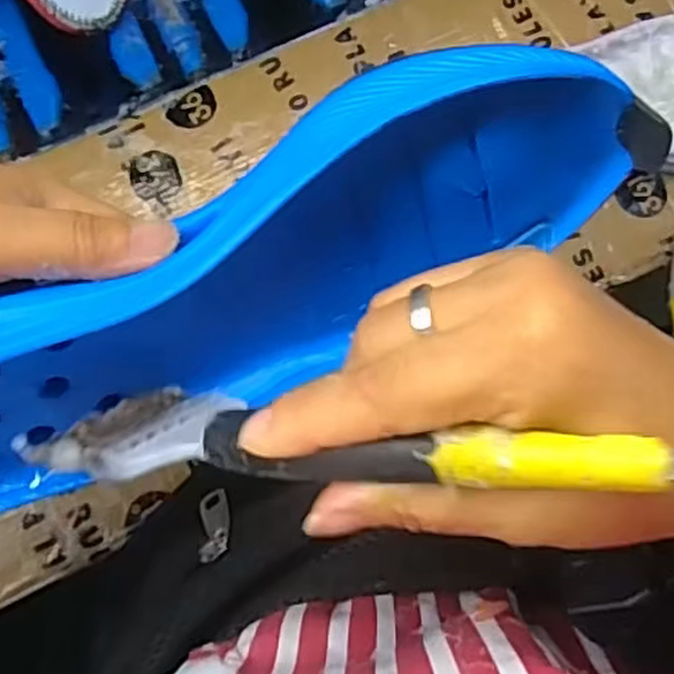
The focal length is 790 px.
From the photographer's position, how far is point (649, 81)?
482mm

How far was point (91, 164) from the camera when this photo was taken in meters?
0.490

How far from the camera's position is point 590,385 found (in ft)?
0.570

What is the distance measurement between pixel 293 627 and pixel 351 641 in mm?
22

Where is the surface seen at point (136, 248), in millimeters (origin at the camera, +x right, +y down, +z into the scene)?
(-57, -28, 232)

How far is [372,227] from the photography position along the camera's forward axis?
26.1 centimetres

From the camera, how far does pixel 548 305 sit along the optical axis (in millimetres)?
174

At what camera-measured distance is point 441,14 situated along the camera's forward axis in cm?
49.9

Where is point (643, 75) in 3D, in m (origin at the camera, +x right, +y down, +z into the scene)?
(0.199, -0.170, 0.480)

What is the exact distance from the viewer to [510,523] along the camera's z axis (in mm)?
194

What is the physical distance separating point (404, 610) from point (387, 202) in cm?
15.3

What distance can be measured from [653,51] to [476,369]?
0.398m

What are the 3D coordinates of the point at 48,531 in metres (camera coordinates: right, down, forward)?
(-0.159, 0.103, 0.475)

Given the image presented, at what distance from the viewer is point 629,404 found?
0.177m

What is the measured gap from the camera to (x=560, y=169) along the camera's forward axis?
0.852 feet
